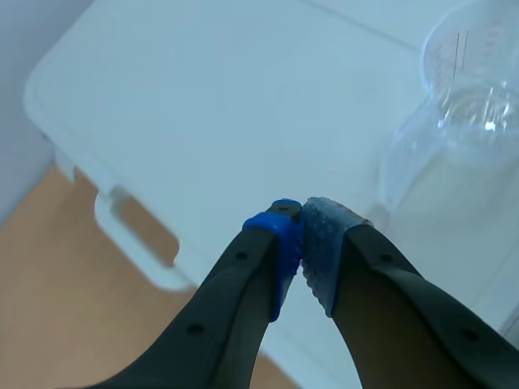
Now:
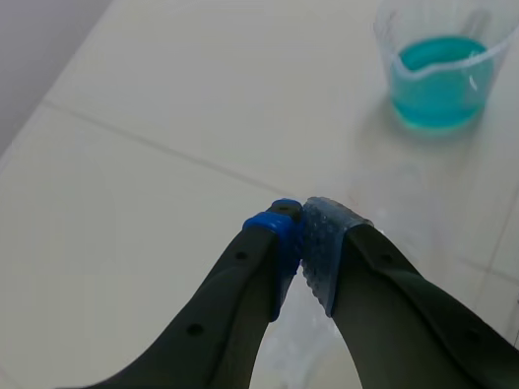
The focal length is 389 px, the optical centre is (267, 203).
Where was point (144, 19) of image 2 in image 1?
out of view
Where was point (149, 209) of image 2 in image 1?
[248, 73]
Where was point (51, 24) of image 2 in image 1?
out of view
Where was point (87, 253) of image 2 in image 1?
[180, 105]
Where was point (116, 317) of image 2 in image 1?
[206, 163]
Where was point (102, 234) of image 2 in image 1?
[198, 90]
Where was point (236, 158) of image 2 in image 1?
[344, 37]
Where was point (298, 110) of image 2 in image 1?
[415, 1]
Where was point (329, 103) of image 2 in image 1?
out of view
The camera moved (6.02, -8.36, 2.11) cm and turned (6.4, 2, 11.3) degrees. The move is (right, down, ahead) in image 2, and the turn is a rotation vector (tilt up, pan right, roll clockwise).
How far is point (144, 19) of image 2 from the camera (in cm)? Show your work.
Match in image 1: out of view, so can't triangulate
Estimated depth ≈ 48.6 cm
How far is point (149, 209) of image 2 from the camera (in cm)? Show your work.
Match in image 1: (248, 73)
Lens distortion: small
With the camera's turn undone = (248, 73) rotated by (-6.4, -2, -11.3) degrees = (215, 126)
Shift in y = 126 - 209 = -83 px
Pixels from centre = 126 - 203 = -77 px
Depth = (focal length · move down - pixels from centre · move ahead) / shift = (389 · (-8.36) - (-77) · 2.11) / (-83) = (-3252.04 - (-162.47)) / (-83) = -3089.57 / (-83) = 37.2 cm
